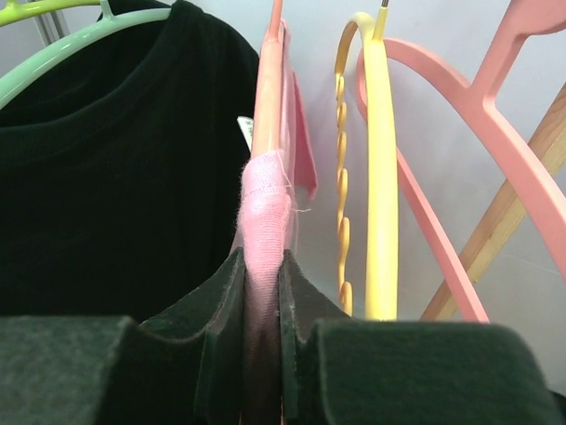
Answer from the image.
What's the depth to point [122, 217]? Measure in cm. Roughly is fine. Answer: 24 cm from the camera.
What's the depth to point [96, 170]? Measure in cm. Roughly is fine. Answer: 21 cm from the camera.
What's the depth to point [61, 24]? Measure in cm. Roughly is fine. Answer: 57 cm from the camera.
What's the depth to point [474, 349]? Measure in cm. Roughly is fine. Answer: 3 cm from the camera.
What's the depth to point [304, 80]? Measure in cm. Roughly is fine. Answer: 45 cm from the camera.
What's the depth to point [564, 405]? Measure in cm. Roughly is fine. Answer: 56 cm from the camera.
